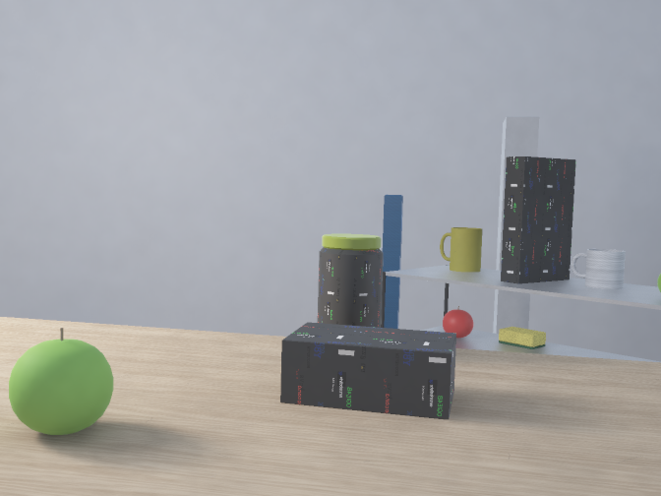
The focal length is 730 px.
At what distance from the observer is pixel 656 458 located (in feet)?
1.906

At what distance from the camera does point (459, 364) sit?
0.867 metres

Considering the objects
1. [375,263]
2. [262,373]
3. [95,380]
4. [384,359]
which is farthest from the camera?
[375,263]

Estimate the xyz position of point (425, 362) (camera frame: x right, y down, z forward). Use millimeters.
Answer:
(85, 103, 656)

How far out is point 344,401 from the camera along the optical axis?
675 mm

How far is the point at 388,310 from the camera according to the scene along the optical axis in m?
2.268

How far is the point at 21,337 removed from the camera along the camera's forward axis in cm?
93.5

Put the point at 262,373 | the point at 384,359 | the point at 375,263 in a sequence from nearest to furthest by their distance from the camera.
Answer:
the point at 384,359 < the point at 262,373 < the point at 375,263

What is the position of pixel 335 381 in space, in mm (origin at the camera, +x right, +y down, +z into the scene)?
(5, 124, 675)

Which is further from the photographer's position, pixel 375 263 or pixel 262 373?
pixel 375 263

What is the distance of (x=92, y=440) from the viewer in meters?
0.570

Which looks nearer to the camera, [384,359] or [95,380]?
[95,380]

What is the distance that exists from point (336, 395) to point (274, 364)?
17.5cm

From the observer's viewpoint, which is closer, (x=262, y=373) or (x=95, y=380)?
(x=95, y=380)

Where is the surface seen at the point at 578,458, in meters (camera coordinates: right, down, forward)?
(0.192, 0.163, 0.574)

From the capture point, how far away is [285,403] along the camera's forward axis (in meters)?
0.688

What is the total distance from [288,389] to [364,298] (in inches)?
8.37

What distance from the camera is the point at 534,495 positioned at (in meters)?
0.500

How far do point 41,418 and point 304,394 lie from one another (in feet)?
0.779

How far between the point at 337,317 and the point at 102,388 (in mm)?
354

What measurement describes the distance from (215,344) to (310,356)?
281 mm

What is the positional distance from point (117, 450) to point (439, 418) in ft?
0.922

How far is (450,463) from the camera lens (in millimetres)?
553
